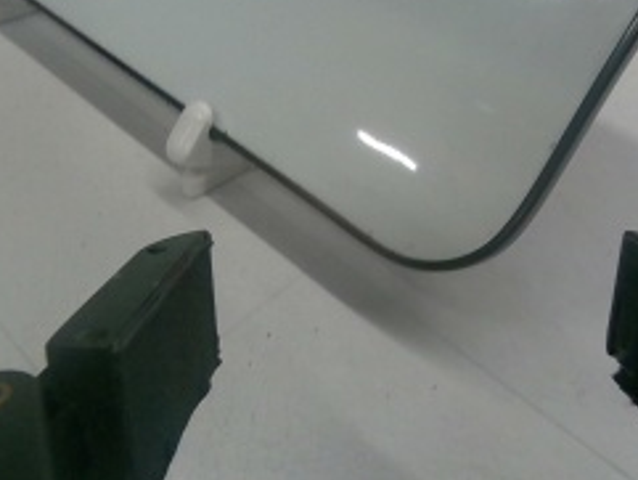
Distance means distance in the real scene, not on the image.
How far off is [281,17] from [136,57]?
0.068 metres

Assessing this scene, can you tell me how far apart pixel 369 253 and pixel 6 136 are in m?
0.159

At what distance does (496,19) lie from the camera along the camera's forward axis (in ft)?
0.505

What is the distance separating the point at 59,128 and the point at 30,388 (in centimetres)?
20.8

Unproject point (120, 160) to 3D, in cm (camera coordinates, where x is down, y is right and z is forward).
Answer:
(-3.2, -7.9, 23.8)

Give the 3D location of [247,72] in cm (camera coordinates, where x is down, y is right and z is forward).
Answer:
(-5.7, -2.4, 19.8)

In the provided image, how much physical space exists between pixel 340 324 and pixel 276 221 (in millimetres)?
50

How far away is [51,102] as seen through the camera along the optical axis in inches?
10.29

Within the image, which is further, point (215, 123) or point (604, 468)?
point (215, 123)

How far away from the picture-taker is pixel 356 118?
17.6 centimetres

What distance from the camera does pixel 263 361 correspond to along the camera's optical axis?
0.178m

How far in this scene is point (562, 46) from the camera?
14.5 centimetres

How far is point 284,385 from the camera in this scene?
0.173 meters

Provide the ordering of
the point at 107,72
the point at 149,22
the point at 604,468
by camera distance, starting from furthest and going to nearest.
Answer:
the point at 107,72 > the point at 149,22 > the point at 604,468

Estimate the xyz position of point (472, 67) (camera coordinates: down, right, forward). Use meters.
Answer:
(-0.048, 0.043, 0.157)

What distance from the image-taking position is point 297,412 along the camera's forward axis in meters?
0.167

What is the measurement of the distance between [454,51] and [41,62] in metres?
0.211

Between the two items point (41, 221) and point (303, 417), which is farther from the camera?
point (41, 221)

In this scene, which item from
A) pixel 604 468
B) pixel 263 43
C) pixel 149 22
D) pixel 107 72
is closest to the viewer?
pixel 604 468

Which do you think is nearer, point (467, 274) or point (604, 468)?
point (604, 468)

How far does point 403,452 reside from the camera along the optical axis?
15.9cm

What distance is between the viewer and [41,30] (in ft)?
0.982

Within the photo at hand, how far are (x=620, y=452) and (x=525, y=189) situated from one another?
81 mm
